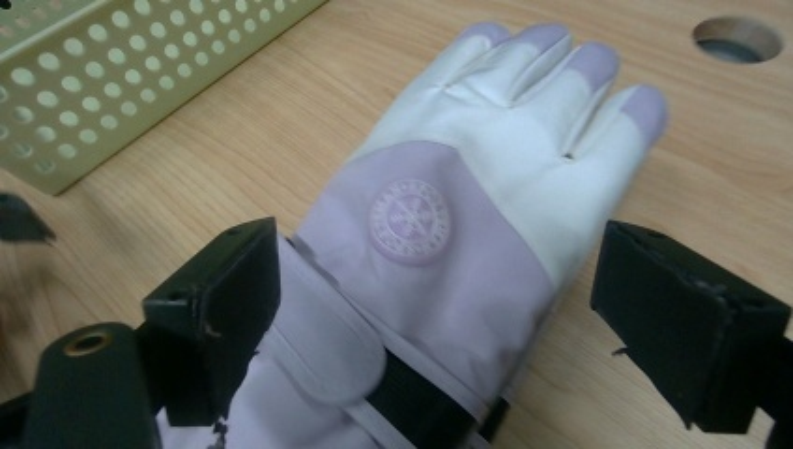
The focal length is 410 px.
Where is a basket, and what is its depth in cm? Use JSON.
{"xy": [109, 60], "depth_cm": 24.1}
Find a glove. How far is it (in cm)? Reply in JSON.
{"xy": [436, 249], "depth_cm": 13.4}
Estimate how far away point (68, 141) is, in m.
0.247
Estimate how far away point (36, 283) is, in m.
0.227
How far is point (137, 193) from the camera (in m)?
0.254
